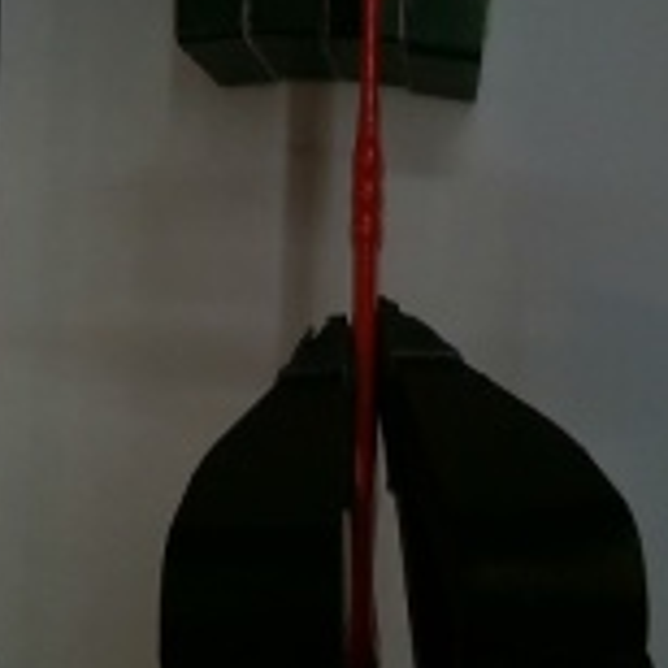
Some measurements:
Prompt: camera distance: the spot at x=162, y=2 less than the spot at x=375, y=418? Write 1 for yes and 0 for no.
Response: 0

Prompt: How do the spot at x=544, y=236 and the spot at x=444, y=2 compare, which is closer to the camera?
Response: The spot at x=444, y=2

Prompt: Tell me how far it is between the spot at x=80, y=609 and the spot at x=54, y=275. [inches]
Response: 3.0 inches

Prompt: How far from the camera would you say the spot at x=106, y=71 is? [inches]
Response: 8.1 inches

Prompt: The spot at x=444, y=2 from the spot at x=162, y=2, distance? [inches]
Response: 3.7 inches

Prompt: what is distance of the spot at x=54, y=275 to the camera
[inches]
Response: 8.3 inches

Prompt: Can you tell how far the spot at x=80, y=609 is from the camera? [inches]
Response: 8.3 inches

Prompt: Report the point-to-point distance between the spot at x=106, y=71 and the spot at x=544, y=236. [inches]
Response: 5.4 inches

